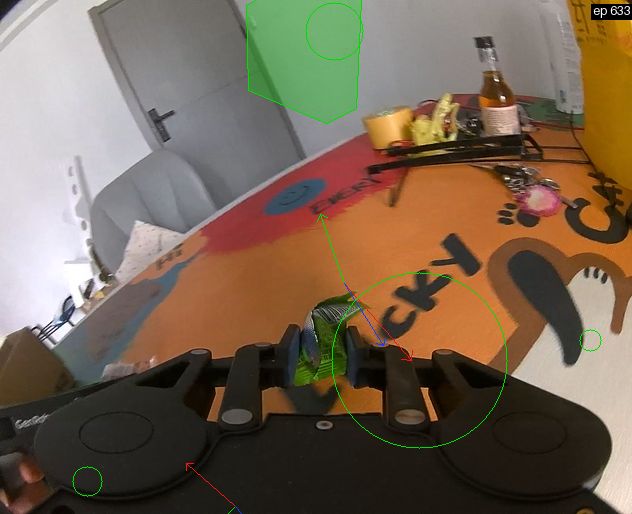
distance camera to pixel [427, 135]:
0.34 meters
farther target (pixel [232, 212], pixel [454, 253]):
Pixel [232, 212]
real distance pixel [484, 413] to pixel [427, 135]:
0.36 meters
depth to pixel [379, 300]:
0.20 meters
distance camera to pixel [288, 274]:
0.27 meters
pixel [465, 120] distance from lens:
0.34 meters
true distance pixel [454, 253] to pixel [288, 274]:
0.14 meters
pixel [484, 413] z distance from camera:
0.05 meters
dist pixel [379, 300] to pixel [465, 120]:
0.31 meters
